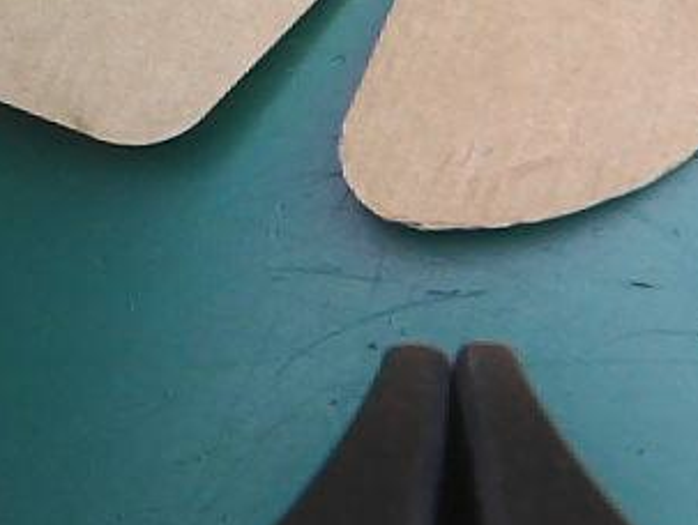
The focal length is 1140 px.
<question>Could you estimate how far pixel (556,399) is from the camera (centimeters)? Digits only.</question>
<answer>27.0</answer>
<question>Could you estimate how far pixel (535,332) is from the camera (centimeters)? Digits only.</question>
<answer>27.1</answer>
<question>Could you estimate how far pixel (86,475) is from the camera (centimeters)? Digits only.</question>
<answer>27.9</answer>
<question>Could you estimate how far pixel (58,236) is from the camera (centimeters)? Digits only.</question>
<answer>28.6</answer>
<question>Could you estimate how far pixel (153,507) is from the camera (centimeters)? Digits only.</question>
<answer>27.7</answer>
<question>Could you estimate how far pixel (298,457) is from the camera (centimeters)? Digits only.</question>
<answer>27.5</answer>
